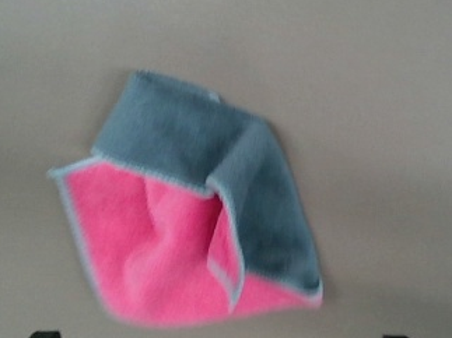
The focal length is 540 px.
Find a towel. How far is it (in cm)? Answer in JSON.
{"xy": [182, 204], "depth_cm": 35.0}
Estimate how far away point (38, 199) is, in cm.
38.2
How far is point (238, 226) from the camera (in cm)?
33.6
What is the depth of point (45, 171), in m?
0.378
